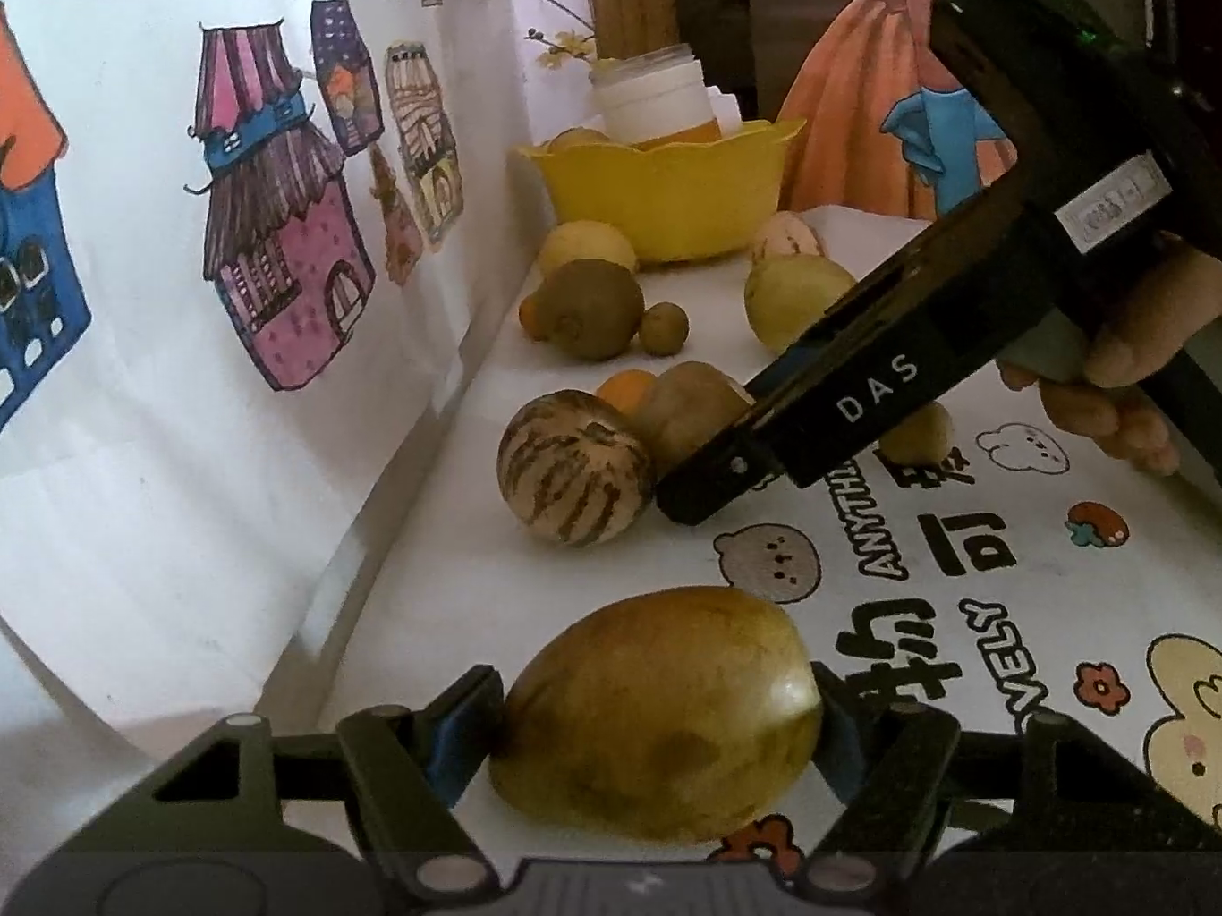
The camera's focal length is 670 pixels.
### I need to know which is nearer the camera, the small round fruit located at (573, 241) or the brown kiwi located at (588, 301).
brown kiwi

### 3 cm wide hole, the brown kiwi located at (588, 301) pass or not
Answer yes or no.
No.

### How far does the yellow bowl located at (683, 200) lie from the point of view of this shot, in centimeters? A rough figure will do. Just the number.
40

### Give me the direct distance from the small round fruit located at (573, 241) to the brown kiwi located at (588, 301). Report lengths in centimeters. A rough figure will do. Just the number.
10

